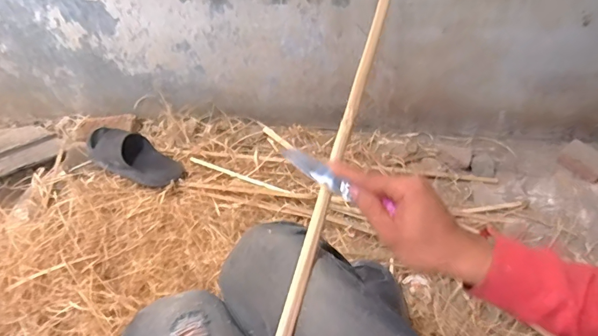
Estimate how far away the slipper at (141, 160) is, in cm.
111.0
